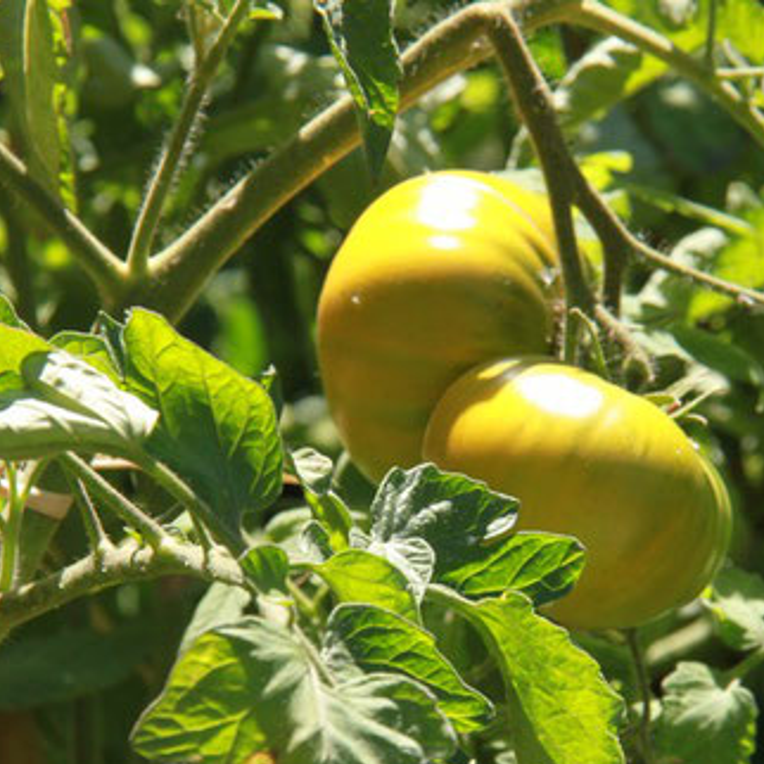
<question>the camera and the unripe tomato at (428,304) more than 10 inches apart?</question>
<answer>Yes.</answer>
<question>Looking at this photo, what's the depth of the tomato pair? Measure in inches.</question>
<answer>26.7 inches.</answer>
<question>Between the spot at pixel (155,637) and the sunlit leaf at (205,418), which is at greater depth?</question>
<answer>The spot at pixel (155,637).</answer>
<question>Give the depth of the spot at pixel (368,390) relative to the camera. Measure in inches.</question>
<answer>28.1 inches.</answer>
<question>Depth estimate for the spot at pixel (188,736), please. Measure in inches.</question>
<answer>21.3 inches.</answer>
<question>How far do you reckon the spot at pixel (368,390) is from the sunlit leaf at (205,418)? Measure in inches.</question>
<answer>5.2 inches.</answer>
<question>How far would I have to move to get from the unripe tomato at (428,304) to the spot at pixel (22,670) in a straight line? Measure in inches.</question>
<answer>9.8 inches.</answer>
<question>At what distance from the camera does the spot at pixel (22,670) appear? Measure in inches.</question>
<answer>34.8 inches.</answer>
